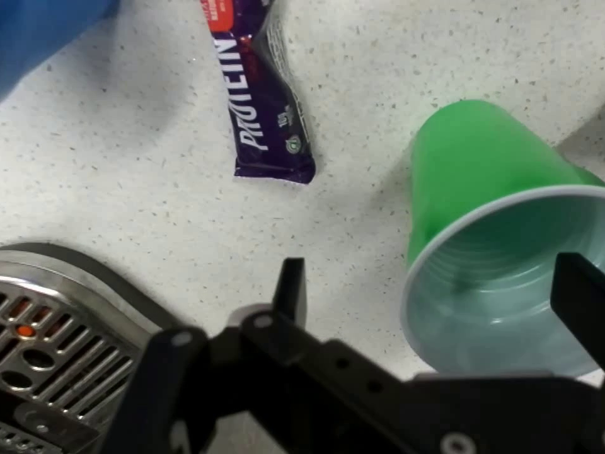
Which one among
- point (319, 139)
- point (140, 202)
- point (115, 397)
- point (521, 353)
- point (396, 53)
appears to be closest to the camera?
point (521, 353)

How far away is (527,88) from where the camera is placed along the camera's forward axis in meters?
0.223

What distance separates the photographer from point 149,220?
292 mm

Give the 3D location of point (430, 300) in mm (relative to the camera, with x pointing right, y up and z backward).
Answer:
(52, -30, -182)

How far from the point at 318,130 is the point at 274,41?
53 mm

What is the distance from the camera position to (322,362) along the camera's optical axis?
0.297 feet

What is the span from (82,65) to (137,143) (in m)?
0.045

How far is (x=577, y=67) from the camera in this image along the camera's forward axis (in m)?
0.215

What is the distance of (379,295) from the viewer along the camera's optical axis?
31.3cm

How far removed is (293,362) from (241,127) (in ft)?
0.509

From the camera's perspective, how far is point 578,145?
0.781 feet

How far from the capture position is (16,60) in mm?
137

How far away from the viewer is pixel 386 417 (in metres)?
0.075

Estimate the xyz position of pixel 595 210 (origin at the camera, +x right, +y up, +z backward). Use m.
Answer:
(0.113, 0.006, -0.169)

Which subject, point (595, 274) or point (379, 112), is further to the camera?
point (379, 112)

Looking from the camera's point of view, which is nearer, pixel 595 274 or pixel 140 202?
pixel 595 274

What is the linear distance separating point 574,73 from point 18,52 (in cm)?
23.0

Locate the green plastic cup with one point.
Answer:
(478, 164)
